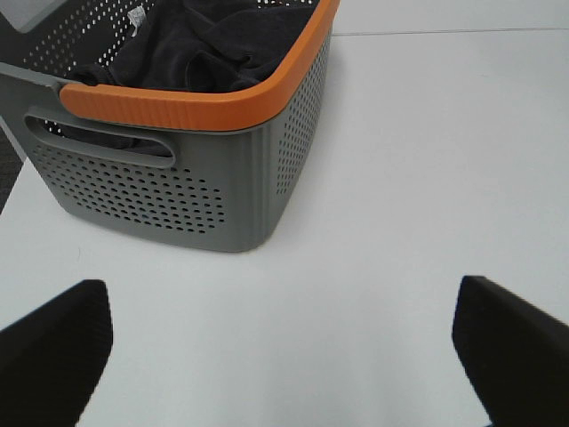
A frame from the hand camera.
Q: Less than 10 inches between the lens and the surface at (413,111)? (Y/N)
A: N
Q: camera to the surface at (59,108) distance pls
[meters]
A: 0.304 meters
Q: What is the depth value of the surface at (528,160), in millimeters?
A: 516 millimeters
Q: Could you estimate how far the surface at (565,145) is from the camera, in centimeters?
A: 53.5 centimeters
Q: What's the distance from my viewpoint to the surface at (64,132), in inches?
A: 14.3 inches
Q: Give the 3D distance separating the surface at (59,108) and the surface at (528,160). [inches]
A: 19.3 inches
